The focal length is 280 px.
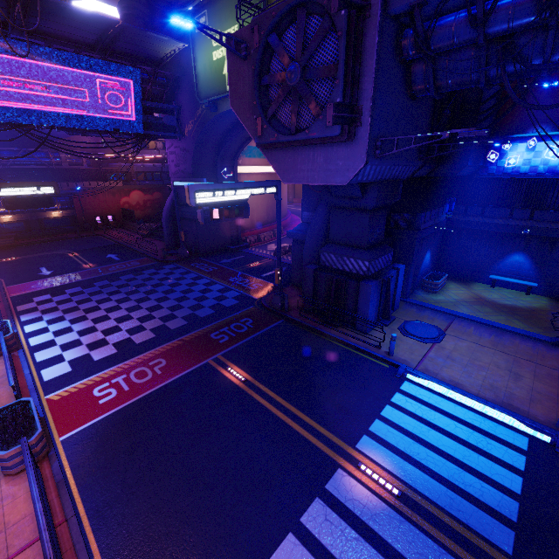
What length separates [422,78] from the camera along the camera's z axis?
10.0 meters

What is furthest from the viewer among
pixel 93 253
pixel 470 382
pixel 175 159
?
pixel 93 253

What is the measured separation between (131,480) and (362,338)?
10.4 m

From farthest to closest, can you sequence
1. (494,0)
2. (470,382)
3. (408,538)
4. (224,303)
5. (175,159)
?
(175,159) > (224,303) > (470,382) > (494,0) > (408,538)

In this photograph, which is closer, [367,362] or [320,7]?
[320,7]

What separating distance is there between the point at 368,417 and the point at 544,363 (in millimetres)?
8475

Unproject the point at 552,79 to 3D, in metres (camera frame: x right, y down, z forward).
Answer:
(19.24, -14.07, 19.70)

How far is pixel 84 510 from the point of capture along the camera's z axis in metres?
7.00

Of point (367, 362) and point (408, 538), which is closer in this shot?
point (408, 538)

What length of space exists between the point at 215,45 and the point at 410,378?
23.3 metres

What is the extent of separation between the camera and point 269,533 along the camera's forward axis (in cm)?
651

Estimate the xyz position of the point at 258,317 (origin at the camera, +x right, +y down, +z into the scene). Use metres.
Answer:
(-1.19, 2.20, 16.17)

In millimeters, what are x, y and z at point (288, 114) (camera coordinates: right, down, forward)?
(349, -6259, 10625)

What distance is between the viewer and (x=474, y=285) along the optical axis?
19531 mm

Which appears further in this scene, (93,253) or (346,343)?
(93,253)

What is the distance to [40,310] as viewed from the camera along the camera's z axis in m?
17.3

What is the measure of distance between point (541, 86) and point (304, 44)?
21.8 meters

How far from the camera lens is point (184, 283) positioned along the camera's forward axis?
21.3 m

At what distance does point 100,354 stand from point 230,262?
1452 centimetres

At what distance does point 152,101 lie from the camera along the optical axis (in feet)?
78.9

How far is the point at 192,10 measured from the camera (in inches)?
762

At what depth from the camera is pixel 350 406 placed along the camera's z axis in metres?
9.98

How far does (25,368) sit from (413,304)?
1977cm
